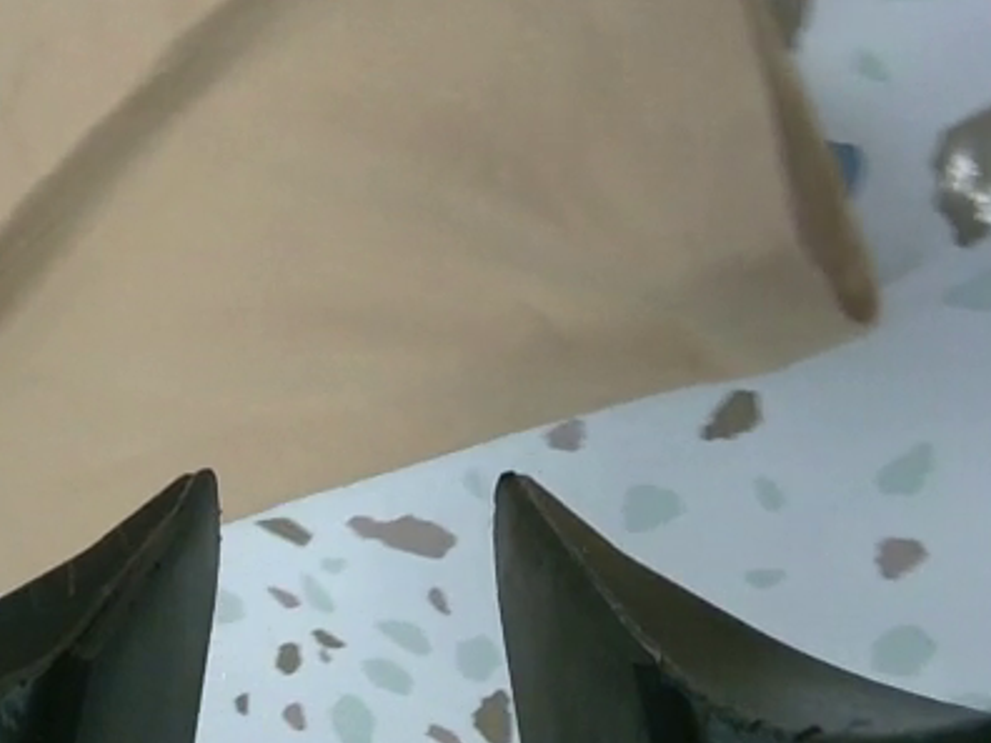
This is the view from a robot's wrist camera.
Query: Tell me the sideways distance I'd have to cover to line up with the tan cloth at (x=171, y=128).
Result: left 5cm
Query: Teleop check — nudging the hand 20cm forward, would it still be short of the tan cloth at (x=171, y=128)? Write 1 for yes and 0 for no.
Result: 0
